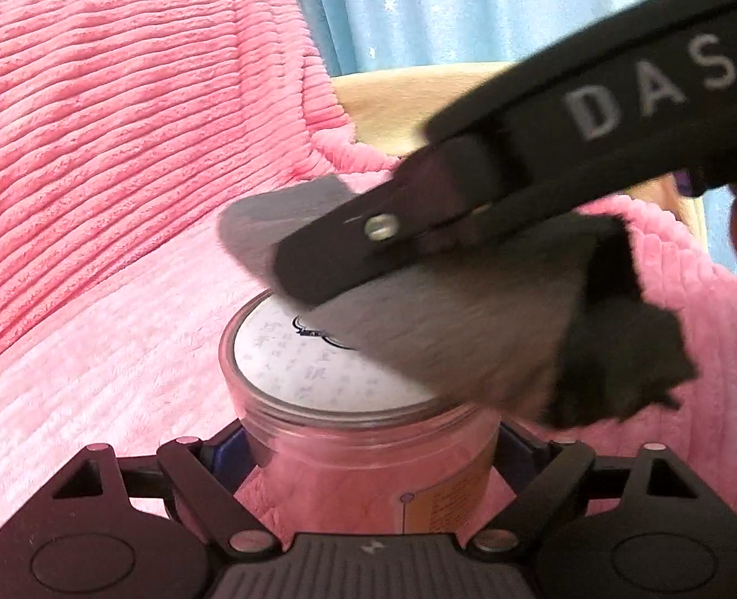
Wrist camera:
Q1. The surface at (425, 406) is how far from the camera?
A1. about 3.7 inches

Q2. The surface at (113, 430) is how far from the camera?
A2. about 8.2 inches

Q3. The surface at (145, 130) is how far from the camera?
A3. about 15.3 inches

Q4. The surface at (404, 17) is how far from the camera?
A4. about 22.4 inches

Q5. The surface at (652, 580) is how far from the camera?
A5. about 1.7 inches

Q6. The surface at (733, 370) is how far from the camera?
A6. about 6.8 inches

